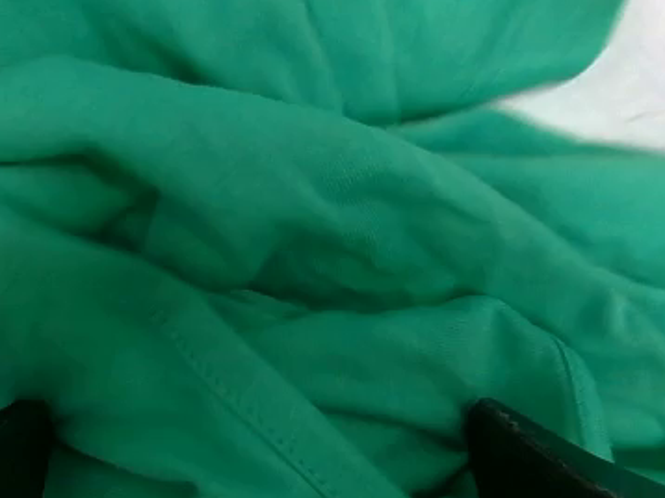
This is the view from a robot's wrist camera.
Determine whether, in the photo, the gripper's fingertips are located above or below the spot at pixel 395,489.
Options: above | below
above
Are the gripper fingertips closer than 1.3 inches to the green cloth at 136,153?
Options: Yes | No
No
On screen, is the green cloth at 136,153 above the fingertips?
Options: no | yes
yes
